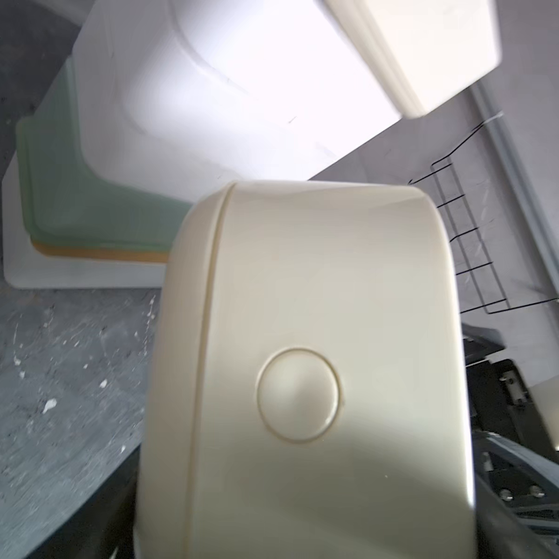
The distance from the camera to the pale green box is twenty-five centimetres.
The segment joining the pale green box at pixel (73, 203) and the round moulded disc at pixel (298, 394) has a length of twenty-six centimetres.
